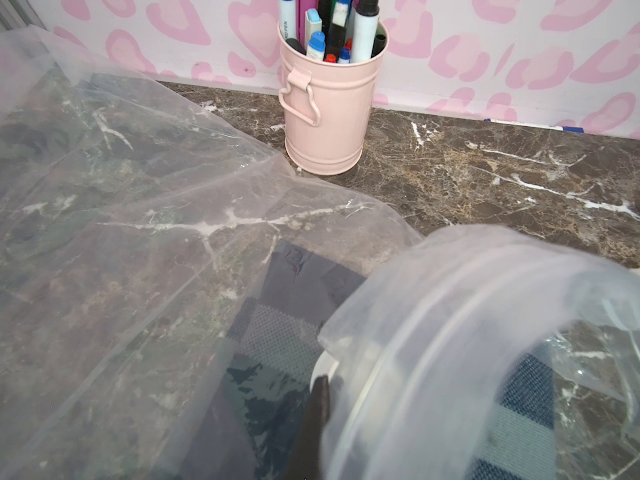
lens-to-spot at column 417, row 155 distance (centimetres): 32.2
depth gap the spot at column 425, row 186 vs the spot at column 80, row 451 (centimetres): 11.7
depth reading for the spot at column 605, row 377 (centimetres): 21.5
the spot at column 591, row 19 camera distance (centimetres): 28.7
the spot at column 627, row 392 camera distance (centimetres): 21.1
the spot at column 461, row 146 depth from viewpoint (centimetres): 33.5
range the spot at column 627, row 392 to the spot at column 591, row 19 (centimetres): 35.9
